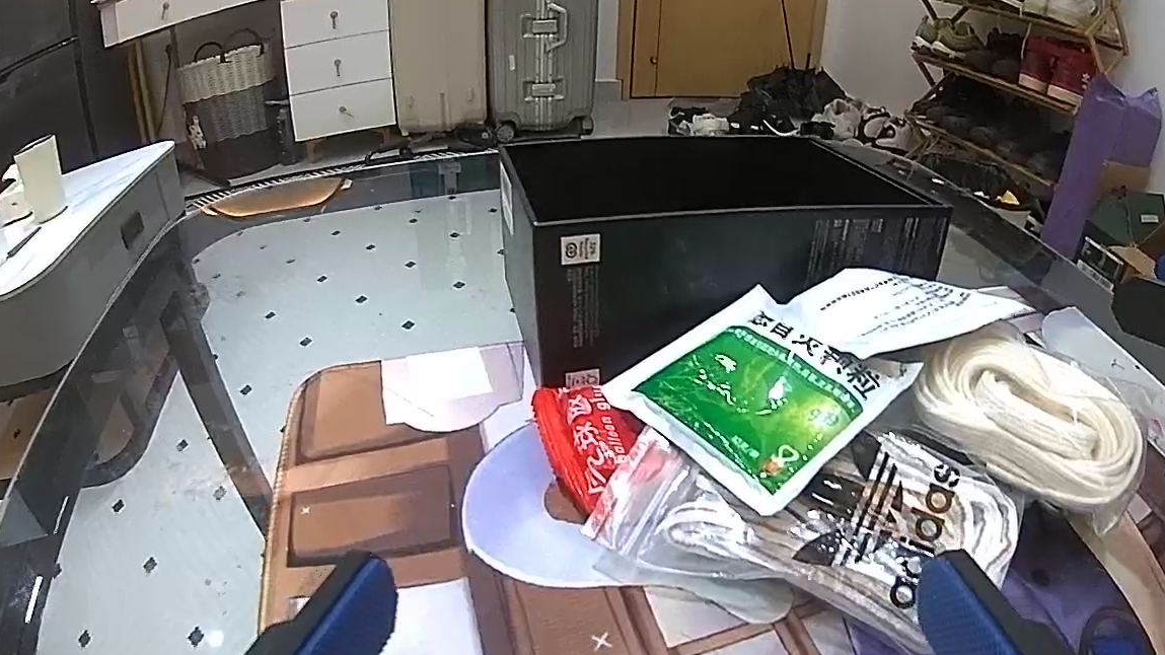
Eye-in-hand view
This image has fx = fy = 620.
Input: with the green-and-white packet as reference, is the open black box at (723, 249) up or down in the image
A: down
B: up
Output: B
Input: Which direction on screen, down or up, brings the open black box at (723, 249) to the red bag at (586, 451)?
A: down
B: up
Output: A
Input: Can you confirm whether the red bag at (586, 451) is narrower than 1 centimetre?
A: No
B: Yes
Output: A
